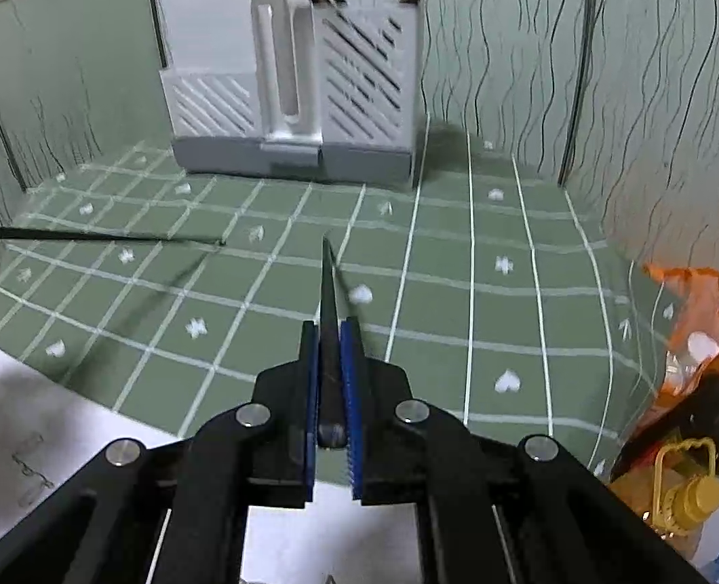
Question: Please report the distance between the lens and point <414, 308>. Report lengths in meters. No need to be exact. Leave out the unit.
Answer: 0.27

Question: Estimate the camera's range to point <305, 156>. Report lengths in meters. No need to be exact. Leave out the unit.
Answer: 0.35

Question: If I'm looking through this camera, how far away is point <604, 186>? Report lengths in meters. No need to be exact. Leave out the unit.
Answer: 0.58

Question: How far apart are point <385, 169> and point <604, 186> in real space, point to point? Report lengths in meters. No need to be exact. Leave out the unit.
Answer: 0.45

